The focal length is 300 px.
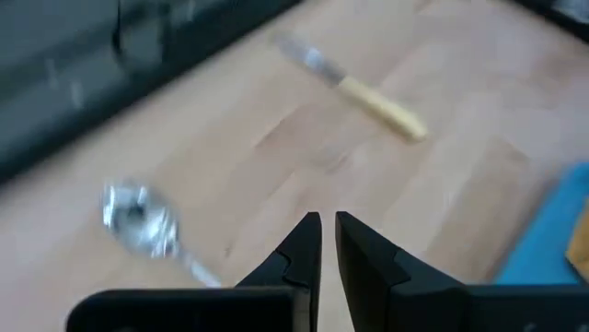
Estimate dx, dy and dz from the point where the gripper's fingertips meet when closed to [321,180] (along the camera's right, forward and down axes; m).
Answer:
(0.014, 0.179, -0.009)

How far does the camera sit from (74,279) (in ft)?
0.696

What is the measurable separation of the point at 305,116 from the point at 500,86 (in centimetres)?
27.1

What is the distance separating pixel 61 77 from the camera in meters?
0.303

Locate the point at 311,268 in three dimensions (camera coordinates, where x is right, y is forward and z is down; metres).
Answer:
(0.003, 0.066, 0.022)

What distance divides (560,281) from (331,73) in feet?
1.013

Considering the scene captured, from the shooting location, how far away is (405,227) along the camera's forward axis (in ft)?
0.904

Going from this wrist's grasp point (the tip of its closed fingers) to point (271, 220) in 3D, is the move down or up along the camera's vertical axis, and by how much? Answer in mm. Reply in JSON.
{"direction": "down", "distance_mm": 26}

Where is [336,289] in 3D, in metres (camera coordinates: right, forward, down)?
(0.032, 0.239, 0.096)

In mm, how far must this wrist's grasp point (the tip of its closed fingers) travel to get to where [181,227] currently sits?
172

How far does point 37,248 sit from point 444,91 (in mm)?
433

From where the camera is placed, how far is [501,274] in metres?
0.267

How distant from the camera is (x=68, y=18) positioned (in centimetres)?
34.3

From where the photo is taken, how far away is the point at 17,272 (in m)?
0.209

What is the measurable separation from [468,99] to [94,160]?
41.5cm

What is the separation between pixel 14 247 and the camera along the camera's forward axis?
21.7 cm

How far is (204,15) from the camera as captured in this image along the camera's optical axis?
36.4 cm

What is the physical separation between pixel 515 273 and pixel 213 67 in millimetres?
366

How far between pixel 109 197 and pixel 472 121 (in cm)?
38.8

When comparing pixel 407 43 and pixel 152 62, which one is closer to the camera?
pixel 152 62

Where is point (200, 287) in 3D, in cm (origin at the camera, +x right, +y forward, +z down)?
(-7.3, 22.3, 8.9)

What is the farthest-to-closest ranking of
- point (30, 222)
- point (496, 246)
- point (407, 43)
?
1. point (407, 43)
2. point (496, 246)
3. point (30, 222)

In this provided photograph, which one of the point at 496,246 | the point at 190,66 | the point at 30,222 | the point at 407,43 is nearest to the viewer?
the point at 30,222

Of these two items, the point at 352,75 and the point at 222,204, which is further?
the point at 352,75

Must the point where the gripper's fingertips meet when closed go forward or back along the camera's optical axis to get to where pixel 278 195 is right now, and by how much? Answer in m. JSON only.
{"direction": "forward", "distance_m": 0.164}

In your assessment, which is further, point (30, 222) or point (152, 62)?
point (152, 62)

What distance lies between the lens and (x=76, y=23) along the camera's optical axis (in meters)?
0.341
